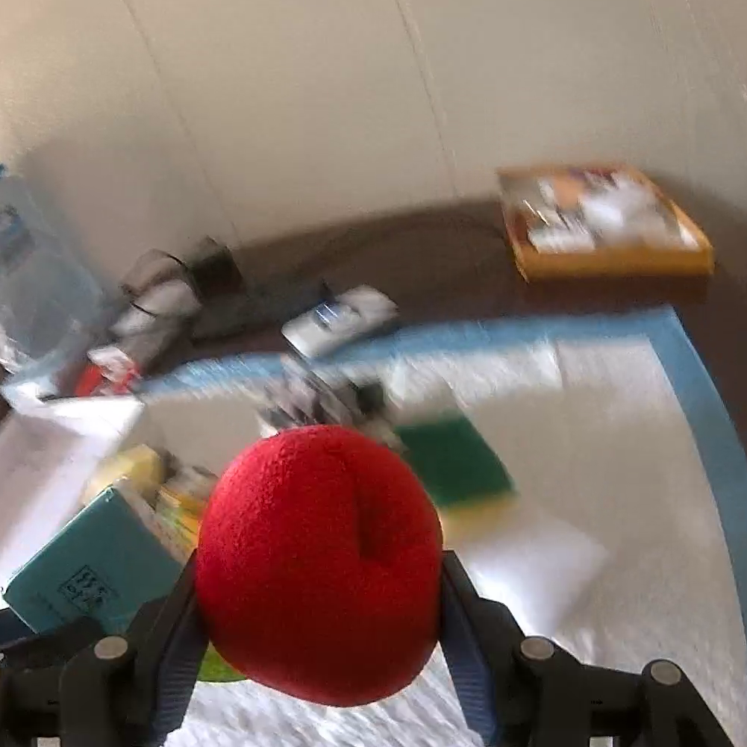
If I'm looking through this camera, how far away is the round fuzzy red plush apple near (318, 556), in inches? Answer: Depth: 4 inches.
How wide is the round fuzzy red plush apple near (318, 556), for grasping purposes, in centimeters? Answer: Just about 6 centimeters.
